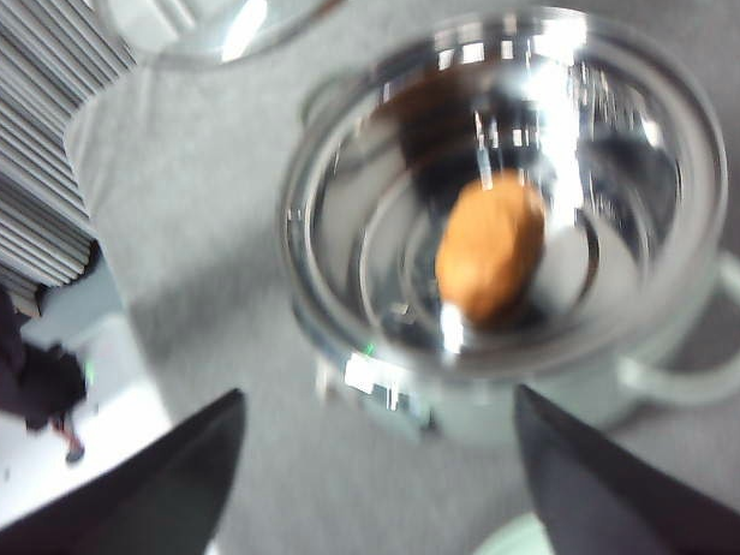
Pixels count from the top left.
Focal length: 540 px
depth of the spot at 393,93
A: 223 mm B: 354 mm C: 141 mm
B
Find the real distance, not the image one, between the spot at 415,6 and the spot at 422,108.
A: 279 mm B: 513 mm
A
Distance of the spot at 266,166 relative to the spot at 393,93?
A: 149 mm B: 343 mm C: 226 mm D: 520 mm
C
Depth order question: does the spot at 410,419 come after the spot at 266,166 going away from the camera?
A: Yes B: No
B
